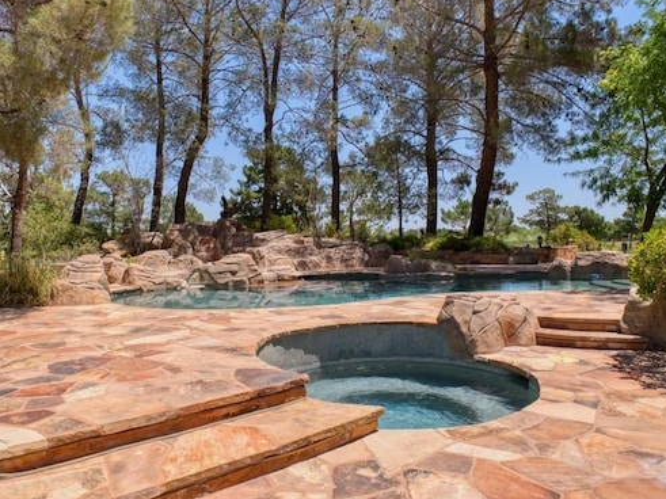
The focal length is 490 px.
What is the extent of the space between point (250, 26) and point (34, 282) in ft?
43.0

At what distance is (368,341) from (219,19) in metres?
15.3

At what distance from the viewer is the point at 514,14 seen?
1375cm

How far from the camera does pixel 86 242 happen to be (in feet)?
47.5

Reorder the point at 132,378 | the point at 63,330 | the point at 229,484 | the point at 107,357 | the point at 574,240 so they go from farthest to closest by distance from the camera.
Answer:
1. the point at 574,240
2. the point at 63,330
3. the point at 107,357
4. the point at 132,378
5. the point at 229,484

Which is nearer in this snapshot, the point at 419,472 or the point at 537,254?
the point at 419,472

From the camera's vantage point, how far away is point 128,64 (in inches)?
670

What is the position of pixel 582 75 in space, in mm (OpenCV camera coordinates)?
(6773, -4755, 13695)

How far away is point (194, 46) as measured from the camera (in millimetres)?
16926

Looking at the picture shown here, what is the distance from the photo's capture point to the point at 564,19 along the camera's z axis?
44.7 ft

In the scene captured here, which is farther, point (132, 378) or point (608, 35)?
point (608, 35)

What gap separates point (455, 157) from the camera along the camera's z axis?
710 inches

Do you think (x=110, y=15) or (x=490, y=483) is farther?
(x=110, y=15)

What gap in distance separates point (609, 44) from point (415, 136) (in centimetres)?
598

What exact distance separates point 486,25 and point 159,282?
11.3m

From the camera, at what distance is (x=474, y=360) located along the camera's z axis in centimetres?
453

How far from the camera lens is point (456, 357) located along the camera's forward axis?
15.6 feet

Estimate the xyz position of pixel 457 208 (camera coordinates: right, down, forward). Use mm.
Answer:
(6161, -2062, 24647)

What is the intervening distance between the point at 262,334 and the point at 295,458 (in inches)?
87.4

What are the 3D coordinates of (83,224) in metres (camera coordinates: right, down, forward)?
(-9.03, -0.91, 17.06)

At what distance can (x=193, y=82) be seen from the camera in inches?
692

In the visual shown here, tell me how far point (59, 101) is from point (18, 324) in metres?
4.14

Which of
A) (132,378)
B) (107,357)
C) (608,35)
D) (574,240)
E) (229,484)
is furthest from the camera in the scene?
(574,240)
